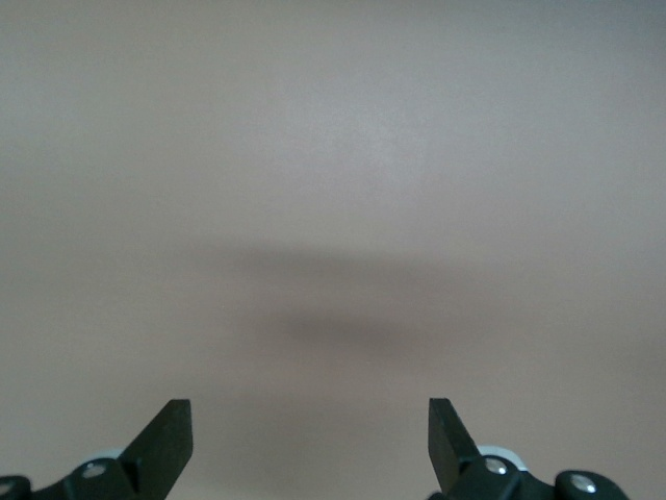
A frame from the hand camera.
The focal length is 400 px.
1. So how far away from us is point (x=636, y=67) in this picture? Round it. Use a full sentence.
Relative to the camera, point (x=636, y=67) sits at a depth of 0.44 metres.
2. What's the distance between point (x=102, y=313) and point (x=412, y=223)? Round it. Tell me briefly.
Point (x=102, y=313) and point (x=412, y=223) are 0.41 metres apart.
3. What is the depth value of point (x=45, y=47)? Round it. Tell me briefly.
Point (x=45, y=47) appears at a camera distance of 0.47 metres.
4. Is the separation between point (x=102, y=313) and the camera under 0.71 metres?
Yes.
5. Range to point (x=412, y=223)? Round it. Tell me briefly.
Point (x=412, y=223) is at a depth of 0.48 metres.
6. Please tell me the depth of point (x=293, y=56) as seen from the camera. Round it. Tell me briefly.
The image puts point (x=293, y=56) at a depth of 0.46 metres.
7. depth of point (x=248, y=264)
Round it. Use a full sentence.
The estimated depth of point (x=248, y=264) from the camera is 0.50 metres.
